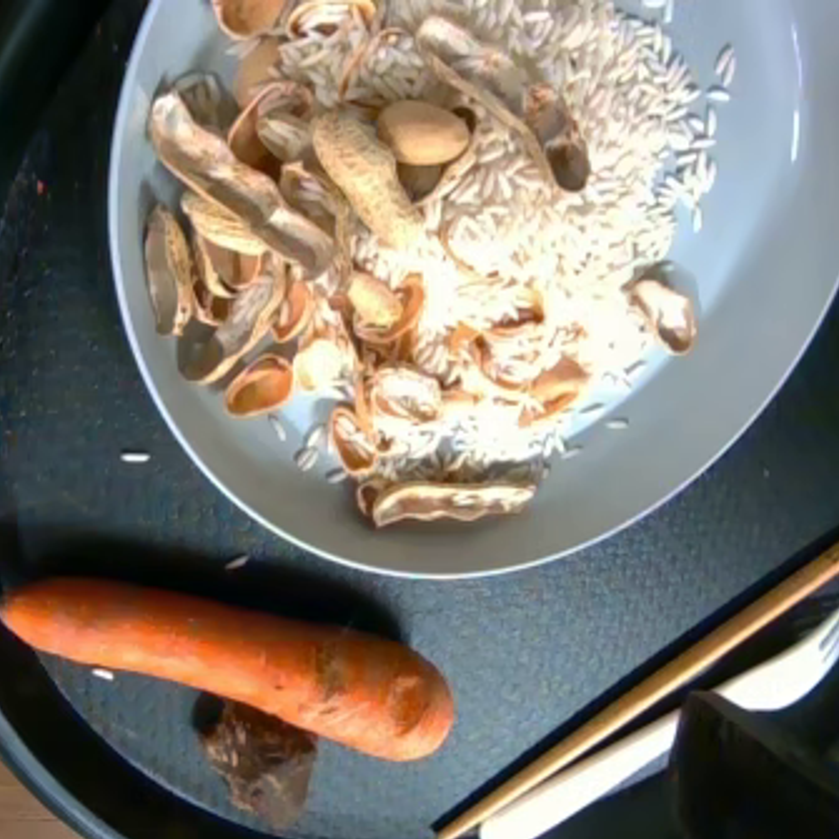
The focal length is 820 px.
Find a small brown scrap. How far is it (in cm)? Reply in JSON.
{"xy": [264, 760], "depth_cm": 23.3}
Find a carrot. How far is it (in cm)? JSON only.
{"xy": [224, 664], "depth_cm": 21.2}
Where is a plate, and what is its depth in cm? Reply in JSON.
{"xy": [800, 274], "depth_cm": 21.1}
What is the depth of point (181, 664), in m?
0.210
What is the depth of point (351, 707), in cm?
21.9
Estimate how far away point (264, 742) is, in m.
0.233
